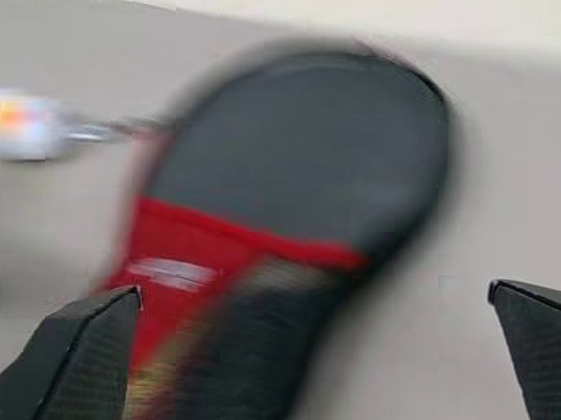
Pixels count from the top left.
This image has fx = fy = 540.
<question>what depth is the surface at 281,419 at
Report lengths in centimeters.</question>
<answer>22.4 centimeters</answer>
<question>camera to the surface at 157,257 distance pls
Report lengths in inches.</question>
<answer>11.0 inches</answer>
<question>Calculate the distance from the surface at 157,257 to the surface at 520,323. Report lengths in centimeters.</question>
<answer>21.3 centimeters</answer>
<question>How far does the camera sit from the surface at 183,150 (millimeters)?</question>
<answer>336 millimeters</answer>
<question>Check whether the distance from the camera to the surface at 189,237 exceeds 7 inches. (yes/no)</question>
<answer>yes</answer>
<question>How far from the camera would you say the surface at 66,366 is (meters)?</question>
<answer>0.067 meters</answer>
